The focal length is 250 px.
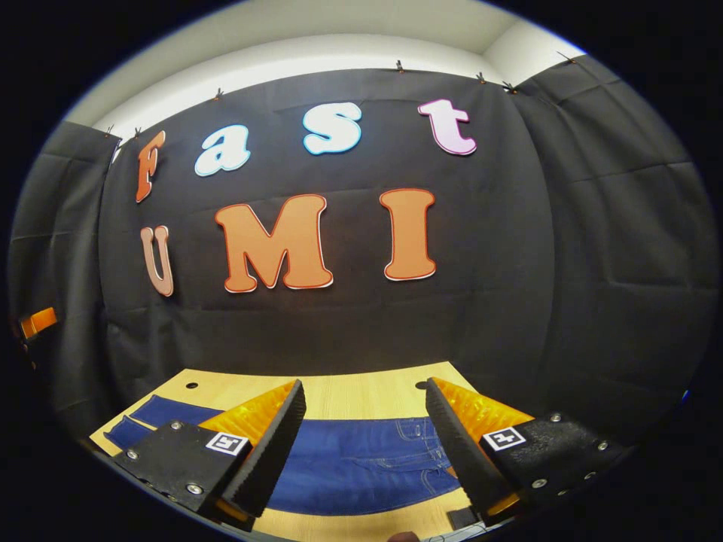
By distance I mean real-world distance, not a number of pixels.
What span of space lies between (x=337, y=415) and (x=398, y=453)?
0.240m

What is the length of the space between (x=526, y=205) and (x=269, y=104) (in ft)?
3.154

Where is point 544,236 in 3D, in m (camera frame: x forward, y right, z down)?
(0.628, 0.612, -0.135)

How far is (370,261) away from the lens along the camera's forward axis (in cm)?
70.8

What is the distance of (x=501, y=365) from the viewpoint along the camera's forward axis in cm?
73.4

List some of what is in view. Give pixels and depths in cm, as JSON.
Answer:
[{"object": "tabletop", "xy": [357, 394], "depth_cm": 66.2}]

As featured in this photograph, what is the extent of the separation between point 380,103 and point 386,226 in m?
0.488

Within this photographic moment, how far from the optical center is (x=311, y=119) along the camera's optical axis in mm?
615

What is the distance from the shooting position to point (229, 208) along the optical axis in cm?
64.1

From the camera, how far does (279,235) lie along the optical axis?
671mm

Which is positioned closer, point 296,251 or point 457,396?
point 457,396

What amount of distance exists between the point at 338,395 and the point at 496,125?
47.11 inches

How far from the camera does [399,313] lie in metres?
0.750

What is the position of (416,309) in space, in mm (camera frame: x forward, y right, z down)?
(752, 175, 140)

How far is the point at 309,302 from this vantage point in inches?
28.51

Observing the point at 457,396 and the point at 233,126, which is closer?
the point at 457,396

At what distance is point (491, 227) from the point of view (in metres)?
0.706
